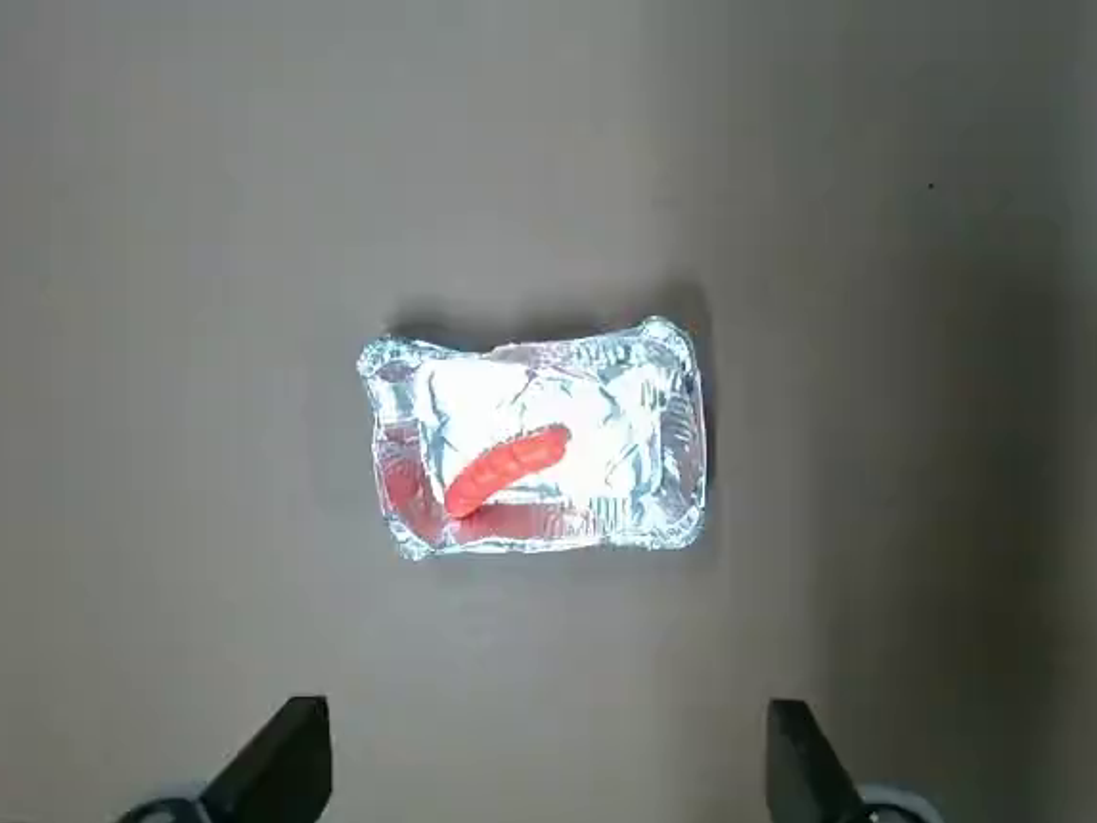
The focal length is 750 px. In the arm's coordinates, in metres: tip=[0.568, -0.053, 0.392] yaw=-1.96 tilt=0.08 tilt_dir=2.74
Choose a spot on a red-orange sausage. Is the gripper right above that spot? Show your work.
Red-orange sausage: pixel (494, 469)
Where the gripper would land: (590, 430)
Error right in the image ≈ -0.068 m
Error up in the image ≈ -0.028 m
Image right, in the arm's axes = (cos(yaw), sin(yaw)) = (cos(-1.96), sin(-1.96)) = (-0.379, -0.925)
Image up, in the arm's axes = (-sin(yaw), cos(yaw)) = (0.925, -0.379)
Move = error right × image right + error up × image up = -0.068 × (-0.379, -0.925) + (-0.028) × (0.925, -0.379) = (0.000, 0.074) m
Goal = tip + move = (0.568, -0.053) + (0.000, 0.074) = (0.568, 0.021) m
Distance to move = √(0.000² + 0.074²) = 0.074 m
Lined up (within 0.02 m)? 0.074 ≥ 0.02, so no
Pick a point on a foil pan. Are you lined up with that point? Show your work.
Foil pan: pixel (617, 393)
Where the gripper would land: (590, 430)
Error right in the image ≈ 0.019 m
Error up in the image ≈ 0.026 m
Image right, in the arm's axes = (cos(yaw), sin(yaw)) = (cos(-1.96), sin(-1.96)) = (-0.379, -0.925)
Image up, in the arm's axes = (-sin(yaw), cos(yaw)) = (0.925, -0.379)
Move = error right × image right + error up × image up = 0.019 × (-0.379, -0.925) + 0.026 × (0.925, -0.379) = (0.017, -0.027) m
Goal = tip + move = (0.568, -0.053) + (0.017, -0.027) = (0.585, -0.080) m
Distance to move = √(0.017² + (-0.027)²) = 0.032 m
Lined up (within 0.02 m)? 0.032 ≥ 0.02, so no
